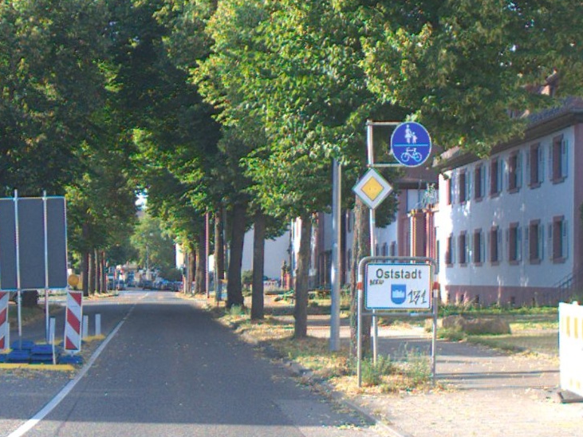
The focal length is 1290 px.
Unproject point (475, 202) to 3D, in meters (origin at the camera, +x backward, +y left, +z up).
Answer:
(-63.91, -8.93, 0.70)

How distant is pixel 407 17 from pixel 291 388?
5.28 metres

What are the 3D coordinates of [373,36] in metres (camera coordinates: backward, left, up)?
(-18.43, -1.14, 2.44)

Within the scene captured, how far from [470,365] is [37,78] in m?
23.3

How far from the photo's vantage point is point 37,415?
1440cm

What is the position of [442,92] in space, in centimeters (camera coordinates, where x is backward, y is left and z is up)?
(-1865, -213, 169)

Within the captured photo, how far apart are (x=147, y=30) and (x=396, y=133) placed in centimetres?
3134

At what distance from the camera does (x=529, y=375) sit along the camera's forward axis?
19.1 m

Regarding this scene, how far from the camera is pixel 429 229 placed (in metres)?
75.1

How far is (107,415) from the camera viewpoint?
578 inches

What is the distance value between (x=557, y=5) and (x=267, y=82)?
4.34m

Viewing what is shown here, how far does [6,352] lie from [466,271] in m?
43.3

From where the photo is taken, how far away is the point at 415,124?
18144 millimetres

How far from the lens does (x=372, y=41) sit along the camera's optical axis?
1883 cm

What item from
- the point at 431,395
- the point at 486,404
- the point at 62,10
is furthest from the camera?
the point at 62,10

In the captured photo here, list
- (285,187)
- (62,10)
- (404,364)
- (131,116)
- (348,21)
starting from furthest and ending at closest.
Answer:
(131,116)
(62,10)
(285,187)
(404,364)
(348,21)

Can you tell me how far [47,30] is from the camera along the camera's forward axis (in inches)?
1527

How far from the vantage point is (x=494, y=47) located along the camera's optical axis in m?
19.2

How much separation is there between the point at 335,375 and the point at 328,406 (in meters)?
2.92

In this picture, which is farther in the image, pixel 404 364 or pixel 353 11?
pixel 404 364

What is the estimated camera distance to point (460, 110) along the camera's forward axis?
18572mm

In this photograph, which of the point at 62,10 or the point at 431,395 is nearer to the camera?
the point at 431,395

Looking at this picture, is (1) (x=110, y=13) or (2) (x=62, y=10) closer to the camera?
(2) (x=62, y=10)
